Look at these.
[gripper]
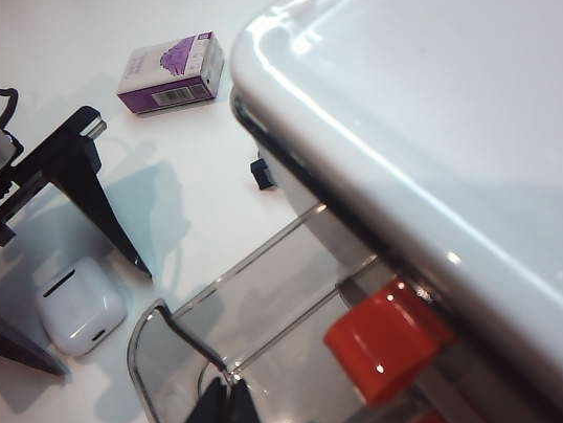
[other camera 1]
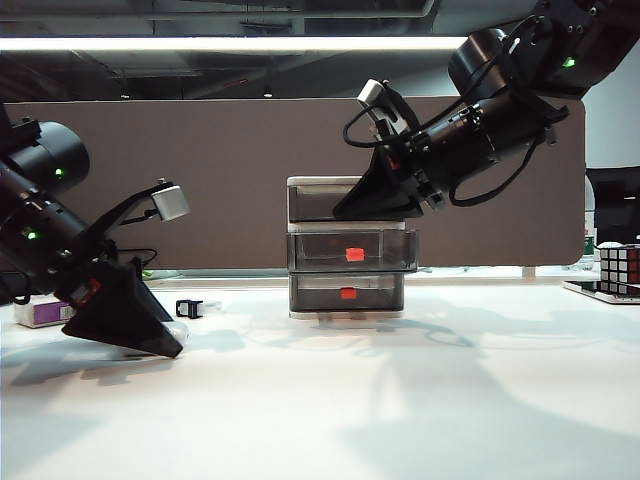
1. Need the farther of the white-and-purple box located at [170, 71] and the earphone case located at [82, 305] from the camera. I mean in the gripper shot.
the white-and-purple box
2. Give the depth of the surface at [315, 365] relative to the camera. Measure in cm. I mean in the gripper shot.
approx. 22 cm
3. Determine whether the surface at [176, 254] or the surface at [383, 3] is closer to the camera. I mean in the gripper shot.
the surface at [383, 3]
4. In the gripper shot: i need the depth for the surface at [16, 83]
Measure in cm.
approx. 50 cm
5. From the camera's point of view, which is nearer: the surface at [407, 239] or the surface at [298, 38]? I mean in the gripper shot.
the surface at [407, 239]
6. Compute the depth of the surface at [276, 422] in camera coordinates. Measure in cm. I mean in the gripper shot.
approx. 21 cm
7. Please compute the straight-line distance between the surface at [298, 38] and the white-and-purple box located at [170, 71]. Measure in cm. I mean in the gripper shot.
approx. 28 cm
